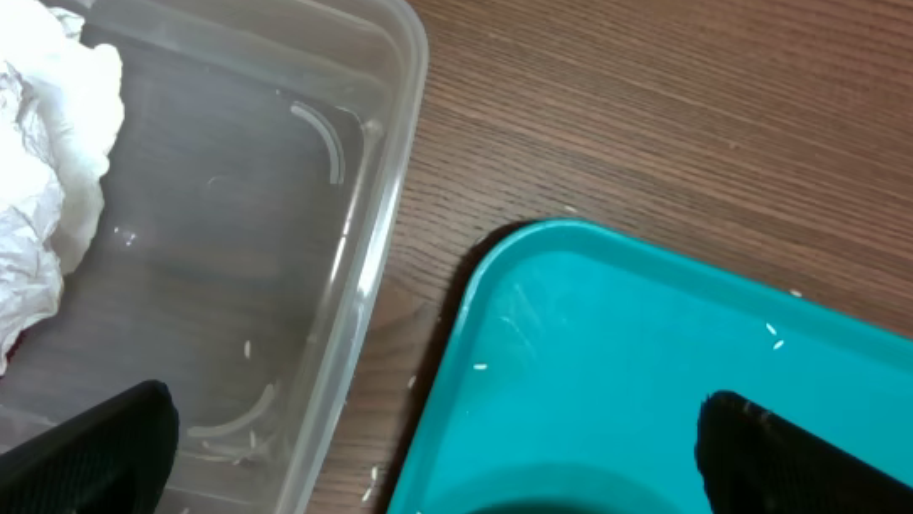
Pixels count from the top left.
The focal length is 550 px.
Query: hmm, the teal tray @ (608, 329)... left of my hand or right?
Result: Right.
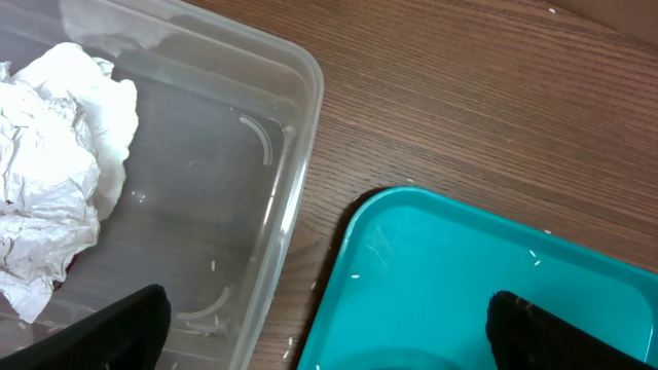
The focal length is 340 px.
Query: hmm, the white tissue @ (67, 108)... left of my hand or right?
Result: Left.
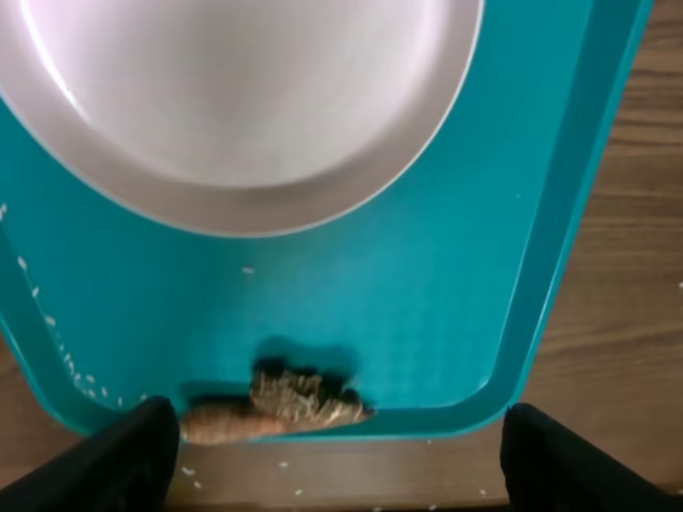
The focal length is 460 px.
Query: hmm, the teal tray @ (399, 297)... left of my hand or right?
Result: Right.
